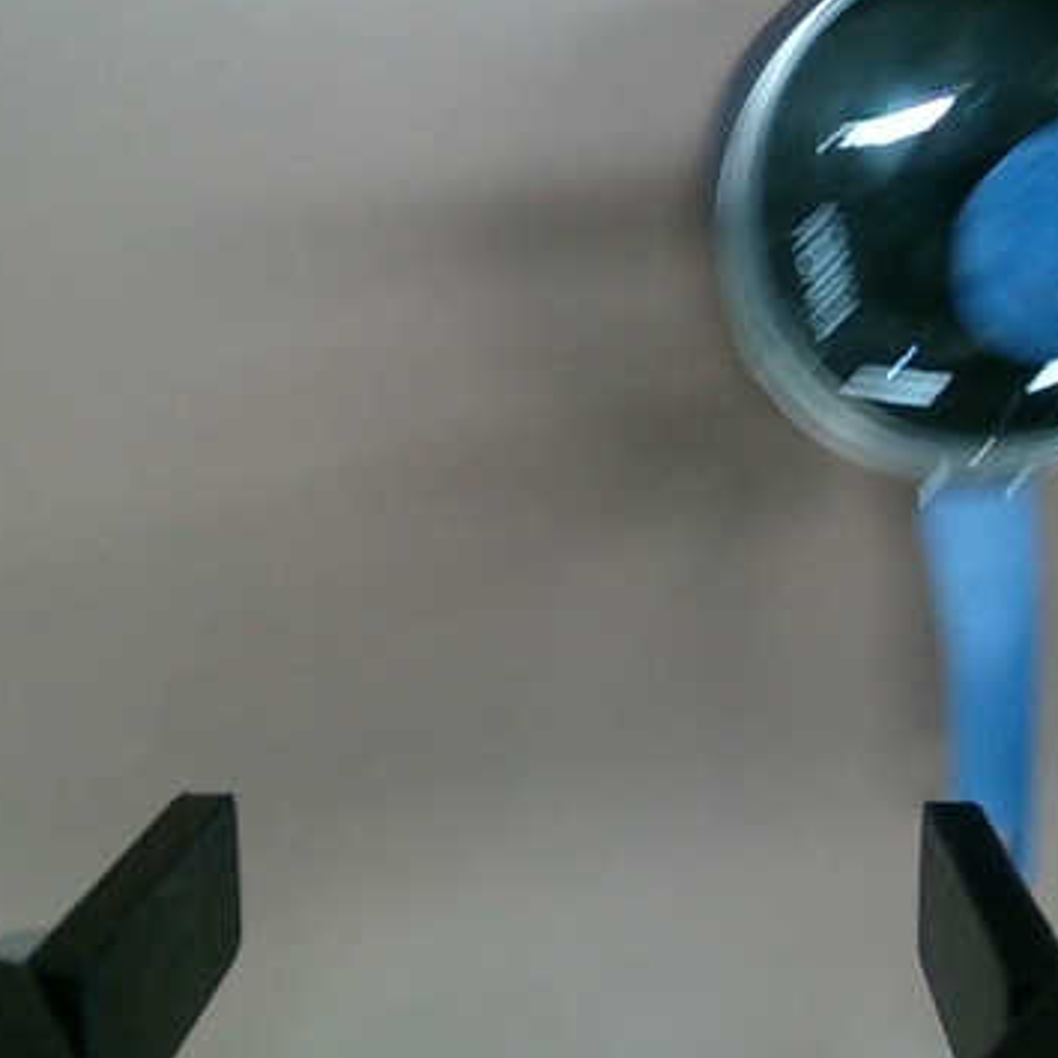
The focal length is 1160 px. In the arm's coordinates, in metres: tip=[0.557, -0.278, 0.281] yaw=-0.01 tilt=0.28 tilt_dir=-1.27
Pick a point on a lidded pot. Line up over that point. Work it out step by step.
Lidded pot: pixel (984, 656)
Spot straight below the gripper: (561, 284)
Error right in the image ~ 0.142 m
Error up in the image ~ -0.119 m
Image right, in the arm's axes = (cos(yaw), sin(yaw)) = (cos(-0.01), sin(-0.01)) = (1.000, -0.010)
Image up, in the arm's axes = (-sin(yaw), cos(yaw)) = (0.010, 1.000)
Move = error right * image right + error up * image up = 0.142 * (1.000, -0.010) + (-0.119) * (0.010, 1.000) = (0.141, -0.120) m
New position = tip + move = (0.557, -0.278) + (0.141, -0.120) = (0.698, -0.398) m
Length of the move = sqrt(0.141**2 + (-0.120)**2) = 0.185 m
Lined up before the move (within 0.02 m)? 0.185 >= 0.02, so no
